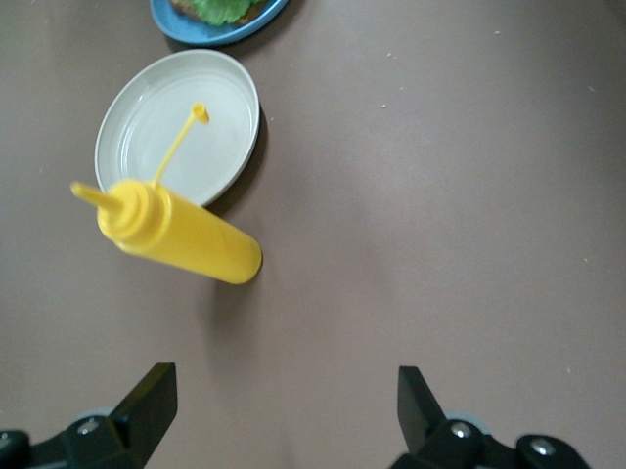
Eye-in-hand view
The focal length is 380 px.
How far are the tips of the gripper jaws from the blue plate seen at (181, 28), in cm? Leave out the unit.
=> 44.0
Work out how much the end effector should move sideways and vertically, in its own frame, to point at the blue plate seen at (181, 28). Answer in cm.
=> 14.5 left / 27.1 up
